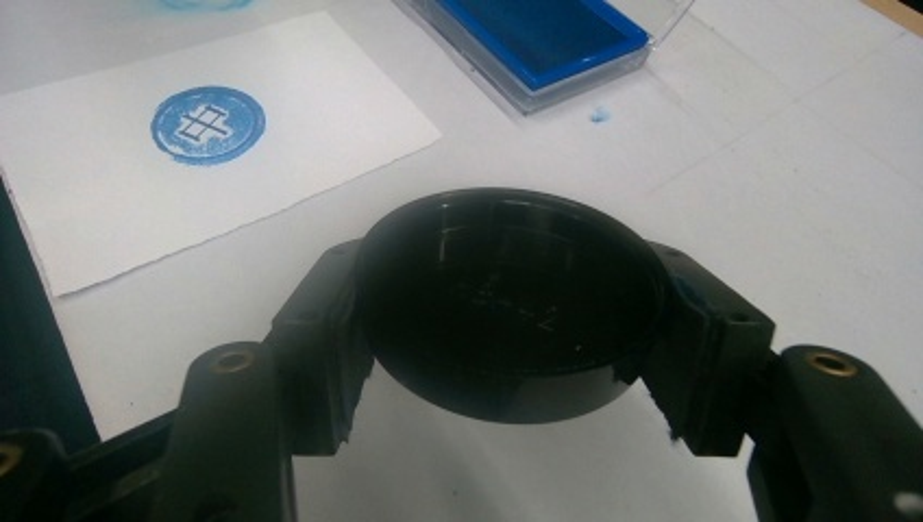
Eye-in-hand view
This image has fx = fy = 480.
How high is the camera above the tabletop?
0.147 m.

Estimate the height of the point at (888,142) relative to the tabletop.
0.000 m.

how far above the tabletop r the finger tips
0.051 m.

